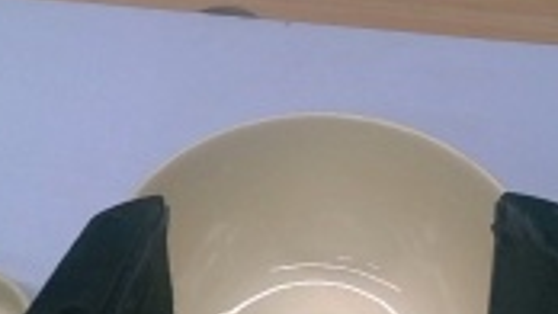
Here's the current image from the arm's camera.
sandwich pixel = Can't see any sandwich
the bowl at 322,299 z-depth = 24.0 centimetres
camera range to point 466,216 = 21.3 centimetres
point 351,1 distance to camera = 43.5 centimetres
